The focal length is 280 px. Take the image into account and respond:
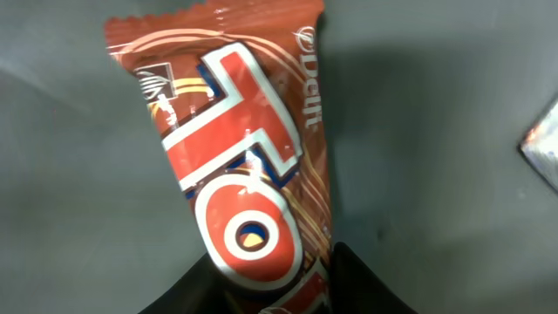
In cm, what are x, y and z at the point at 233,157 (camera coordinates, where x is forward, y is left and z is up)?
(6.6, 1.1, 0.0)

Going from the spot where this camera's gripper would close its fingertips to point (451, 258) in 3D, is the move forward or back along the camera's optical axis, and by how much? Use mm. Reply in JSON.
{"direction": "forward", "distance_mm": 18}

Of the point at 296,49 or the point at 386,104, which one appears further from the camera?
the point at 386,104

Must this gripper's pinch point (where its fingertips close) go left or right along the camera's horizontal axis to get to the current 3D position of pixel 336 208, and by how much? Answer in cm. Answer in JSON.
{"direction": "right", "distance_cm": 2.0}

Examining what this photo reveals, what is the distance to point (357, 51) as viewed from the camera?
0.277ft

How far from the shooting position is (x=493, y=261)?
118mm

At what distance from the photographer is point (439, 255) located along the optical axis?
4.41 inches

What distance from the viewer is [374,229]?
103mm

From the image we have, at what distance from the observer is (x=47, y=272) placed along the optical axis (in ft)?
0.279

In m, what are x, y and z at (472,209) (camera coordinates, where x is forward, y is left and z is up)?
(0.108, -0.074, -0.020)

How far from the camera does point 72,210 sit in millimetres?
82

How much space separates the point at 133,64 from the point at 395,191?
0.089 metres

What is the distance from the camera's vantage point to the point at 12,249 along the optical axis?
8.2cm

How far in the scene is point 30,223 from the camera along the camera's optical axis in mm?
81

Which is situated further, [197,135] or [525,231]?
[525,231]

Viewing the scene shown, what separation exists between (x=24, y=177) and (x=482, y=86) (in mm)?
143

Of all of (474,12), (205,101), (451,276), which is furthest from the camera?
(451,276)

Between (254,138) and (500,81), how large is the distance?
89mm

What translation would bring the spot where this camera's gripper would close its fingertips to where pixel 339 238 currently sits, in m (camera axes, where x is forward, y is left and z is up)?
(0.006, -0.022, 0.005)

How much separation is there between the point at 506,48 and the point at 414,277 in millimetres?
89

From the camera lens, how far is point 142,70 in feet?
0.216

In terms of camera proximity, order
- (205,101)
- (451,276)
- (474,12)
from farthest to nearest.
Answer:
(451,276) > (474,12) > (205,101)

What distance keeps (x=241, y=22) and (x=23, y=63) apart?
5.6 centimetres

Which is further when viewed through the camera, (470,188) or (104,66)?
(470,188)

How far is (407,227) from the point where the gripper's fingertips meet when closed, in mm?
50

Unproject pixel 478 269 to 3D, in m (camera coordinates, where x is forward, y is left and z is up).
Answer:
(0.117, -0.083, -0.047)
